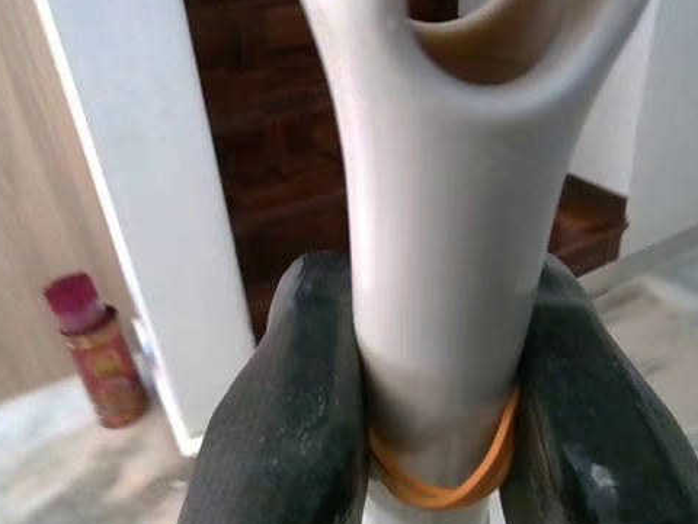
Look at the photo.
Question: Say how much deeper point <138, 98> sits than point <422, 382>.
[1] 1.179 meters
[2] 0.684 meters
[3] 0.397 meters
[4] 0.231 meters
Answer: [2]

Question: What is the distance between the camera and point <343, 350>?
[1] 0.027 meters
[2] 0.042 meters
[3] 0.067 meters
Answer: [3]

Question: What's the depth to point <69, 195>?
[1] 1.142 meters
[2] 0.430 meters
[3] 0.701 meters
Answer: [1]

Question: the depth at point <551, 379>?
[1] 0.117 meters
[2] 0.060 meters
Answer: [2]

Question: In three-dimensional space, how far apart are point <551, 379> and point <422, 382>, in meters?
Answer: 0.014 meters

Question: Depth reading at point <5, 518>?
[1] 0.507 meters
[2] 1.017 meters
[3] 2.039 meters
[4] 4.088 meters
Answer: [2]

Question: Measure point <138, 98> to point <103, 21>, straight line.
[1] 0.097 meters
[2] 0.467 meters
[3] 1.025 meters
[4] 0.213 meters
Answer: [1]

